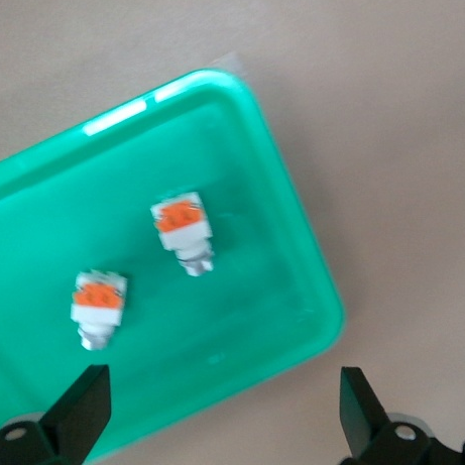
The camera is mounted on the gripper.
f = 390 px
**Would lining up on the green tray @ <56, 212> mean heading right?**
No

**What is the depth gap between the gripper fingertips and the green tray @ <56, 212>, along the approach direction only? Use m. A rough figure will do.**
0.15 meters

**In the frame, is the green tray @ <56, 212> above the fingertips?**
Yes

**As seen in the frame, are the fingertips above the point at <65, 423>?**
Yes

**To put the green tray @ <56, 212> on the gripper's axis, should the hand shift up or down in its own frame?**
Up

